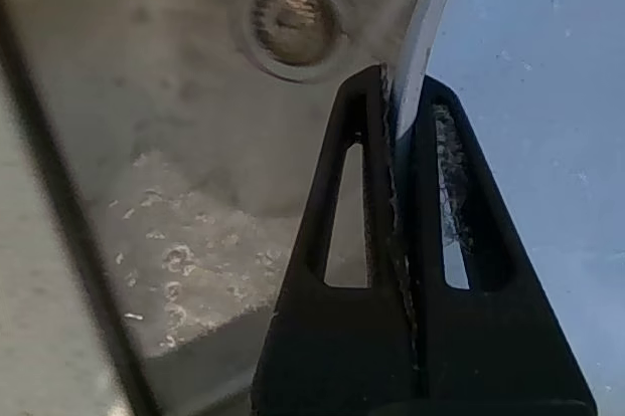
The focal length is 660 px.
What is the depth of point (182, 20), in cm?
55.2
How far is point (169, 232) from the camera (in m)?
0.504
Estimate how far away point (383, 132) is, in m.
0.112
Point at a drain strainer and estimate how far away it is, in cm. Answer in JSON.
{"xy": [294, 9], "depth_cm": 59.0}
